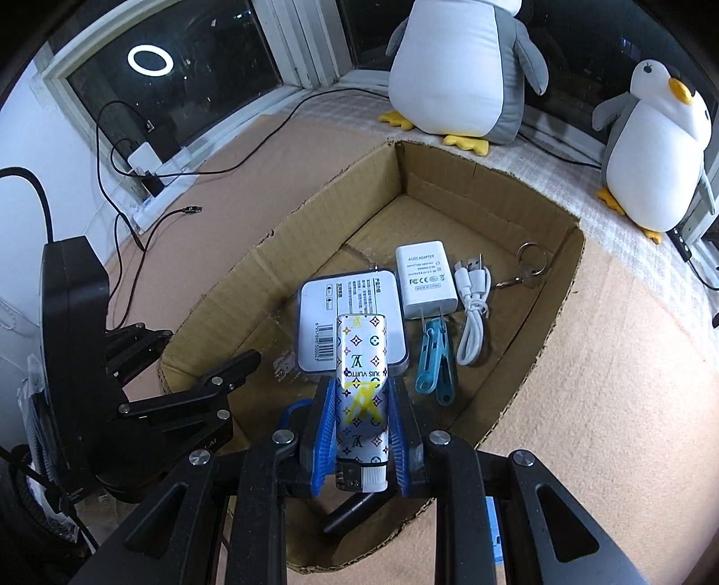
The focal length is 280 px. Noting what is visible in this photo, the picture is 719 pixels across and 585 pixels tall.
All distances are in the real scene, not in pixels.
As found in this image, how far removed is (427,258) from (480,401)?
9.8 centimetres

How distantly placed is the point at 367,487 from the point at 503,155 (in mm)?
352

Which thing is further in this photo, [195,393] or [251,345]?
[251,345]

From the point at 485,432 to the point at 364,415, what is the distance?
0.176 feet

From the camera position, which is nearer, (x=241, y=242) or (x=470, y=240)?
(x=470, y=240)

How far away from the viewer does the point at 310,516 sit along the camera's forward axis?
144mm

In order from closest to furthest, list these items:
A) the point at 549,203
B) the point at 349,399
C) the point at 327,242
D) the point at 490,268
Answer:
the point at 349,399 < the point at 549,203 < the point at 490,268 < the point at 327,242

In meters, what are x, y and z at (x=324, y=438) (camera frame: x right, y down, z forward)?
(-0.012, 0.041, 0.083)

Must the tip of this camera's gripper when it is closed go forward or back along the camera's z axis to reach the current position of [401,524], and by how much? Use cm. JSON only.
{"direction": "back", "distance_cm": 3.8}

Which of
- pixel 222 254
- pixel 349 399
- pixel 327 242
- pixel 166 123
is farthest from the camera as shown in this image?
pixel 166 123

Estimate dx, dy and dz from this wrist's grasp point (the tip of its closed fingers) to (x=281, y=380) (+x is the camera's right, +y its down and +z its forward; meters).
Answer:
(-0.058, 0.013, 0.061)

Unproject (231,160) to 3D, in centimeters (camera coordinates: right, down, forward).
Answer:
(-20.6, -24.1, 35.8)

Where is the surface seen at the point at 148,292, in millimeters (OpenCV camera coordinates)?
(-268, -26, 274)

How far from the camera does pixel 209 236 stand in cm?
28.5

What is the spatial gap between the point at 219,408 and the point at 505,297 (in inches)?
8.03

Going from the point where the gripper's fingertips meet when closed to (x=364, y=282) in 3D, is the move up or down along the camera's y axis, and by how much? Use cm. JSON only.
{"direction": "up", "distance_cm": 5.6}

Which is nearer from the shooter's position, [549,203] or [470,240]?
[549,203]

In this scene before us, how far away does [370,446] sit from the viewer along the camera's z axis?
0.354ft

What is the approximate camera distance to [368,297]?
0.178 m

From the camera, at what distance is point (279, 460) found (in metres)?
0.070

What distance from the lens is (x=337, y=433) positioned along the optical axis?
0.359ft

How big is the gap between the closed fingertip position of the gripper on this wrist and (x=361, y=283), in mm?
77

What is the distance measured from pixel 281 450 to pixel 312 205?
0.163 meters

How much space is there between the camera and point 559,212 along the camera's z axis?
0.141 metres

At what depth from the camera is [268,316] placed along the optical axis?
8.43 inches

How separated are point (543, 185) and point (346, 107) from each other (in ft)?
1.097

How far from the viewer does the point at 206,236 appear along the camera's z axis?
0.286m
